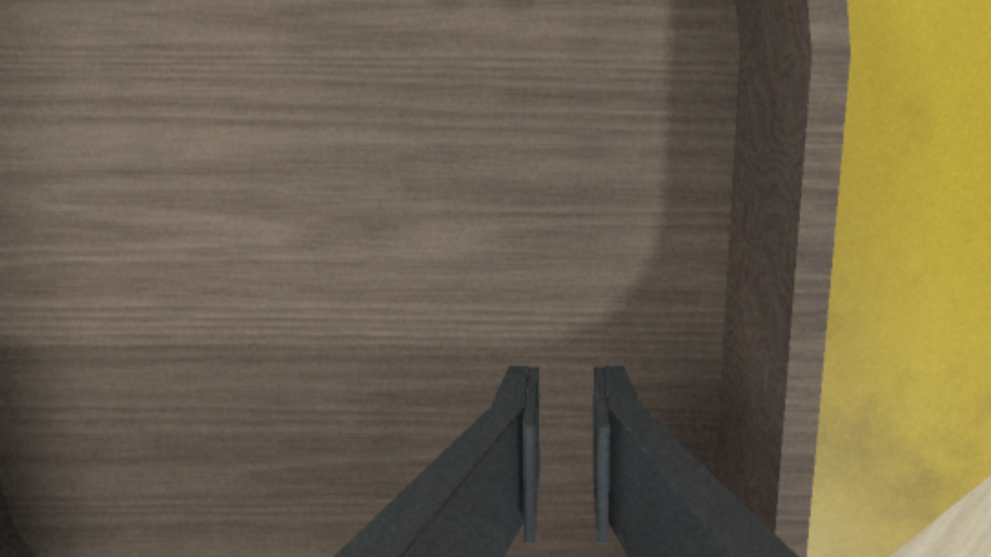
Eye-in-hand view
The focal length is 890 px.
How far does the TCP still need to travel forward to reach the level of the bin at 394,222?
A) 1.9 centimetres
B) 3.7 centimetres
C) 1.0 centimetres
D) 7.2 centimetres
D
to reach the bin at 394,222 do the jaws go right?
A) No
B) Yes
A
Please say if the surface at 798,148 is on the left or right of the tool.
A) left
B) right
B
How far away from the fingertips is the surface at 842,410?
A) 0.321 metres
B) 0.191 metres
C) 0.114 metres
C
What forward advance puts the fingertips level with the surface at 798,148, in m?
0.008 metres
